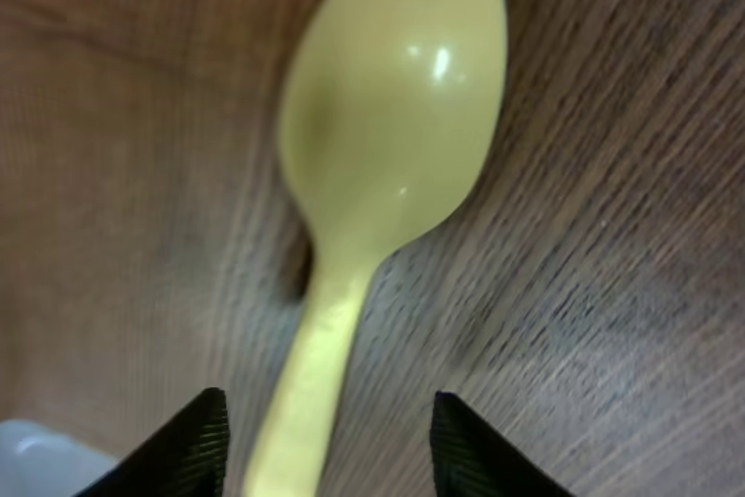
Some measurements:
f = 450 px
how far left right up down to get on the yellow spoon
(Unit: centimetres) Right by 1.0 centimetres, up by 6.3 centimetres.
